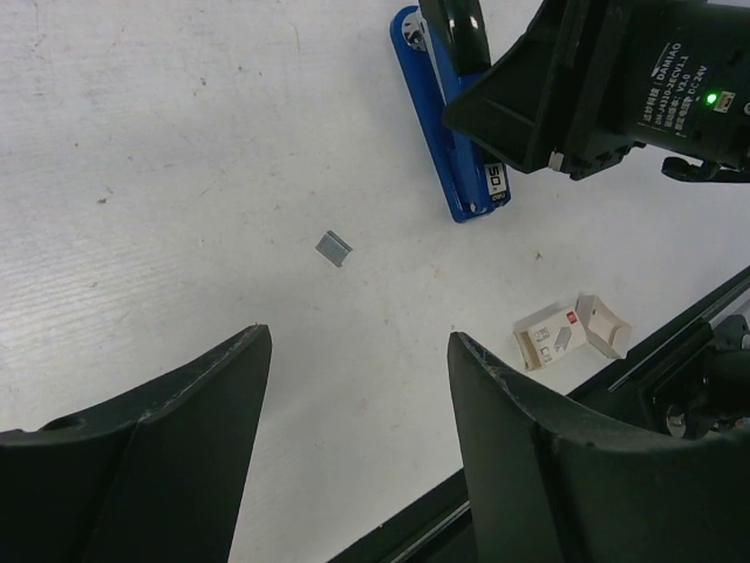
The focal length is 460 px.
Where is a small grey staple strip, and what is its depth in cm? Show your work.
Location: (334, 248)
Endpoints: (322, 238), (344, 257)
Apparent span = √((344 - 322)² + (257 - 238)²) = 29 px
True span ≈ 1.7 cm
Depth = focal length · true span / apparent span = 460 · 1.7 / 29 = 27.0 cm
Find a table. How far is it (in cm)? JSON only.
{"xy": [141, 140], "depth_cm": 22.9}
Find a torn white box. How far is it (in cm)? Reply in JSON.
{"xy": [570, 333], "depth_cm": 33.6}
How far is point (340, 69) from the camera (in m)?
0.29
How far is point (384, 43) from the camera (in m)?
0.31
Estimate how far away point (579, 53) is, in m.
0.20
